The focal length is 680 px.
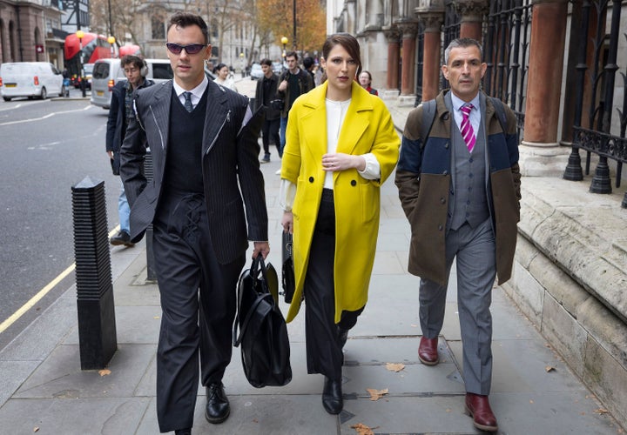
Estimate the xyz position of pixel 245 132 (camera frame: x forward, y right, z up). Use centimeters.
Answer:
(335, -34, 42)

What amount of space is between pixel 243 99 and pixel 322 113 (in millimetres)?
424

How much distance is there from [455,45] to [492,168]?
0.66 meters

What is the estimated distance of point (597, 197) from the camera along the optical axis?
16.4ft

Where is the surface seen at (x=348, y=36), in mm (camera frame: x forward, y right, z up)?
(3479, 180, 924)

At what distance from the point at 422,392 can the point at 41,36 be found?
217 ft

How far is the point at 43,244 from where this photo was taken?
760cm

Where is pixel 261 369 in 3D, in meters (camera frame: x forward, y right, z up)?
(3.35, -0.26, -0.75)

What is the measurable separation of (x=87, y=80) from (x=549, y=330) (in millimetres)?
48858

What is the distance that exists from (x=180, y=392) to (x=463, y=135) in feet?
6.30

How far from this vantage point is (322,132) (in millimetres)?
3510

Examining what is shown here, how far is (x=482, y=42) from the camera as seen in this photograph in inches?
391

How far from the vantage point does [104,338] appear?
4.20 meters

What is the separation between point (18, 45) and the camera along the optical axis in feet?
187

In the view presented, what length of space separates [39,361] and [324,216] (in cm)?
218

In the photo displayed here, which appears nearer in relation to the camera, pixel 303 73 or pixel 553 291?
pixel 553 291

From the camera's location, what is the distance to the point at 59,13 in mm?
73000

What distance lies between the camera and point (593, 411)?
3.62m

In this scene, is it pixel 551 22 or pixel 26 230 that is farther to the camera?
pixel 26 230

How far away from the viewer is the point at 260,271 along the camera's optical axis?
346 cm

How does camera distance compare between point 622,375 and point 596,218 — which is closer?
point 622,375

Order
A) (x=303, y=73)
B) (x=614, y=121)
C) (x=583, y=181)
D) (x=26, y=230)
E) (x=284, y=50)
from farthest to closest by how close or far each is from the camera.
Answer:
(x=284, y=50)
(x=303, y=73)
(x=26, y=230)
(x=614, y=121)
(x=583, y=181)

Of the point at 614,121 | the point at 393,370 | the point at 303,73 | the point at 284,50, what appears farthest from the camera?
the point at 284,50
